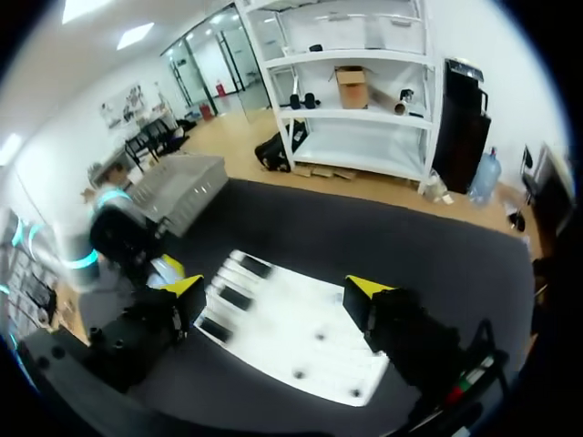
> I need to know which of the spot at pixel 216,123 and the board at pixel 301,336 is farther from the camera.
the spot at pixel 216,123
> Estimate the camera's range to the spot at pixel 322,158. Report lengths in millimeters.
1504mm
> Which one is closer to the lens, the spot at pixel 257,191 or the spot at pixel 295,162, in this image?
the spot at pixel 257,191
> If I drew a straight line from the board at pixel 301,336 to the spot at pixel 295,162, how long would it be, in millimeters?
1619mm
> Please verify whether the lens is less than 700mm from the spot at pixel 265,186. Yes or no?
yes
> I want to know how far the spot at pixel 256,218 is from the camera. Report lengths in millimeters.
391mm
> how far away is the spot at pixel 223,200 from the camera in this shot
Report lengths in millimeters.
459mm
